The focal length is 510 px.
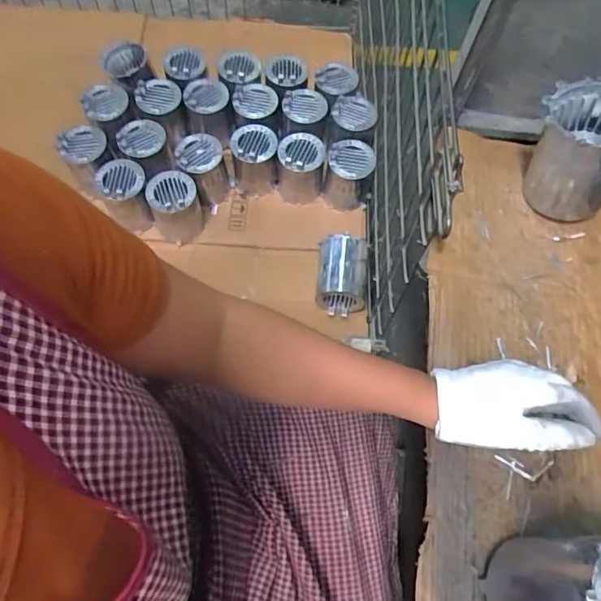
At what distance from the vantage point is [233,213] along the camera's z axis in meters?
1.02

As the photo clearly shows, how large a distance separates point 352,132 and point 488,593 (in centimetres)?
78.7

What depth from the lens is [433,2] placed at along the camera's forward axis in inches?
23.07

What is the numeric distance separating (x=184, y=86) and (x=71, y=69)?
1.916ft

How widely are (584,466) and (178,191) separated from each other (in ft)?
2.38

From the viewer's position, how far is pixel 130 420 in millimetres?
305

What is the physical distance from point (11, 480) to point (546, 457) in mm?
429

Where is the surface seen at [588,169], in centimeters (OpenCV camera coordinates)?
(27.9, -12.7, 49.3)

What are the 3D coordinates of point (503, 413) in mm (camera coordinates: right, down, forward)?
(168, 93, 420)

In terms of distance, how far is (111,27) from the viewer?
4.411ft

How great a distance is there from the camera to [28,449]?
0.24 metres

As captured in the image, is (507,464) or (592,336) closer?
(507,464)

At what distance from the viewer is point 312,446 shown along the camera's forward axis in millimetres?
633

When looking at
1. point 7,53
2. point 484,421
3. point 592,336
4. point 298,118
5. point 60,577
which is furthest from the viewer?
point 7,53

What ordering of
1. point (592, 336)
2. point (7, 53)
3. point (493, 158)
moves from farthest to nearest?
point (7, 53) → point (493, 158) → point (592, 336)

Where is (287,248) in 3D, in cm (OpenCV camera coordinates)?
(-2.5, -10.3, 100.0)

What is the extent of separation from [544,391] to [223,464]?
0.33 meters

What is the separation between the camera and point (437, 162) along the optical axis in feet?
1.70

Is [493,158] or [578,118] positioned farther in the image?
[493,158]

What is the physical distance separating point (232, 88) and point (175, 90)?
0.11 m

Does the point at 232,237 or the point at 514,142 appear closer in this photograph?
the point at 514,142

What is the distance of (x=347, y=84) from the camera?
102.0 centimetres

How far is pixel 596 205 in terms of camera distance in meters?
0.57
